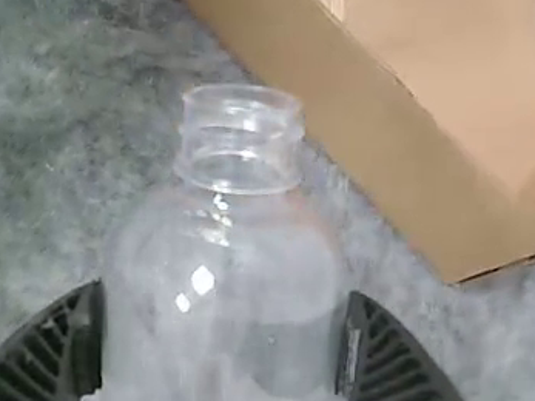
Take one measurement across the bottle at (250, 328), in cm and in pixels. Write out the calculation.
Physical size ≈ 4.4 cm
Endpoints: (107, 324), (342, 331)
Size in pixels = √((342 − 107)² + (331 − 324)²) = 235 px
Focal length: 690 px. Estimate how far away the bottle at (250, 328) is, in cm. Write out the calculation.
Depth = focal length × physical size ÷ size in pixels = 690 × 4.4 ÷ 235 = 12.9 cm
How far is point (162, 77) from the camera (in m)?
0.216
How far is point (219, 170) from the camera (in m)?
0.128
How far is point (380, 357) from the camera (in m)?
0.114
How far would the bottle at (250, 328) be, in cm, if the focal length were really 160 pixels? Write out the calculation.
Depth = focal length × physical size ÷ size in pixels = 160 × 4.4 ÷ 235 = 3.0 cm
